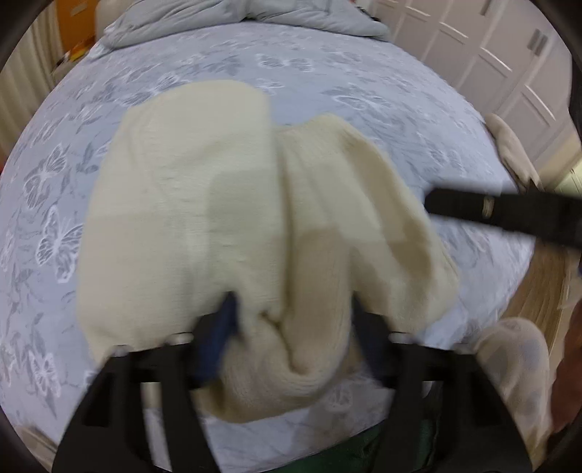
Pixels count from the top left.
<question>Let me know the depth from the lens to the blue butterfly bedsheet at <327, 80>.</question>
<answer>37.1 cm</answer>
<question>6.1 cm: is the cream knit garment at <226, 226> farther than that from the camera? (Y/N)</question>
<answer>Y</answer>
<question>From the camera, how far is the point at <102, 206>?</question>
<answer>11.9 cm</answer>
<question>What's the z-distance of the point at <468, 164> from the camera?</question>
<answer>34.3 cm</answer>
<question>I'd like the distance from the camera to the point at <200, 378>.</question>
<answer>6.1 cm</answer>
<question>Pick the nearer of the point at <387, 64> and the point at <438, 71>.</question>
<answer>the point at <387, 64></answer>
